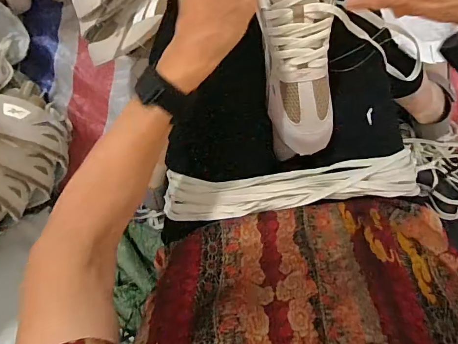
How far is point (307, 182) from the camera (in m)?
0.415
